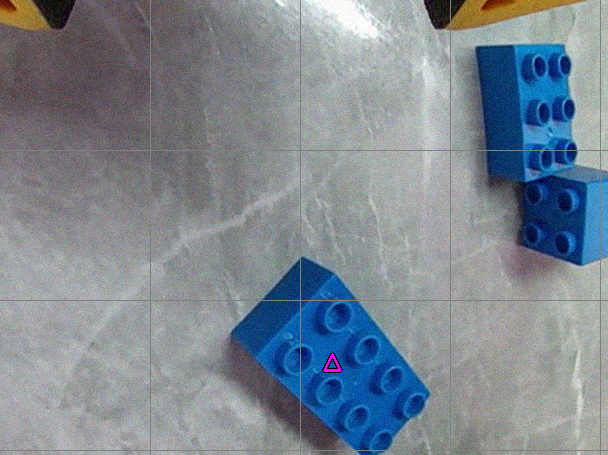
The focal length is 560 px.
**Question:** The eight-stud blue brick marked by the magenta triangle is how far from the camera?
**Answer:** 16.0 cm

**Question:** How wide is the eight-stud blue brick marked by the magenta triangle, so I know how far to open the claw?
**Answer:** 3.2 cm

